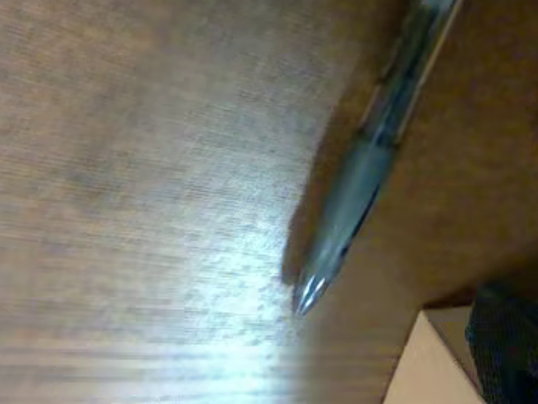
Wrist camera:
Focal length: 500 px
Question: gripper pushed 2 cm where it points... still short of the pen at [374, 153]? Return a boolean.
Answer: True

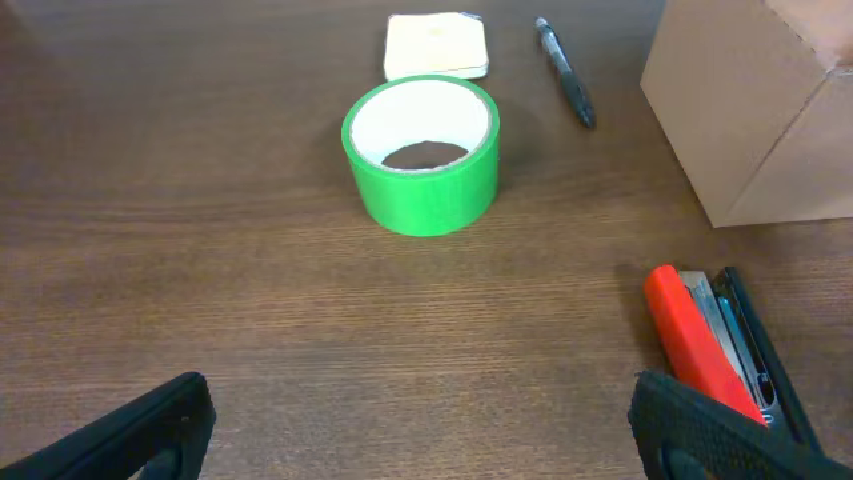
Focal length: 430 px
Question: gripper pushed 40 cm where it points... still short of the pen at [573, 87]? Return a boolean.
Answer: False

